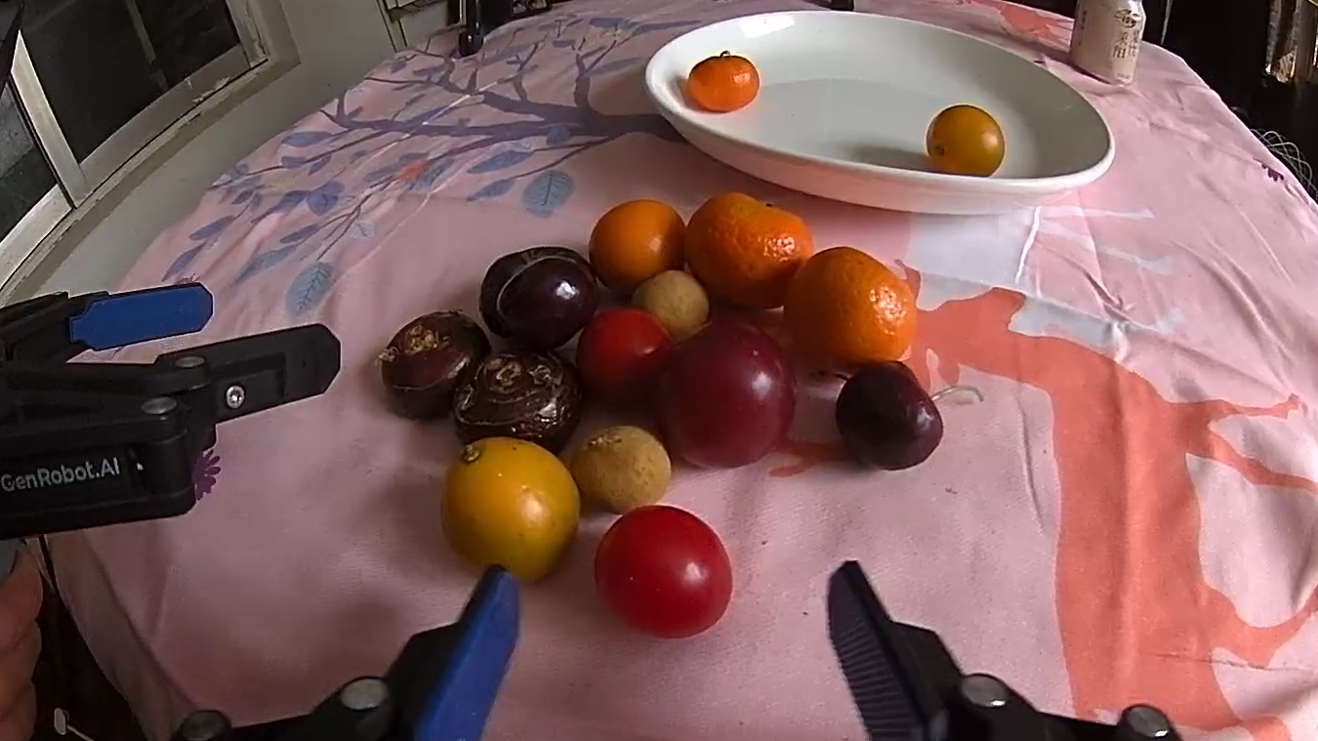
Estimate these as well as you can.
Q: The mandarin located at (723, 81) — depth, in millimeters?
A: 278 mm
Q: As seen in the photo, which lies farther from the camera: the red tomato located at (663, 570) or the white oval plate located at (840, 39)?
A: the white oval plate
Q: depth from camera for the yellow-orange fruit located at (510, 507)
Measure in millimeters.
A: 134 mm
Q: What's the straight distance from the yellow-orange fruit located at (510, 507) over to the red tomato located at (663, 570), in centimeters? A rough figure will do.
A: 4 cm
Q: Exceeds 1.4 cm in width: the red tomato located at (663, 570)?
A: yep
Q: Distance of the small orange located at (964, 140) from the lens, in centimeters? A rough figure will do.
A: 22 cm
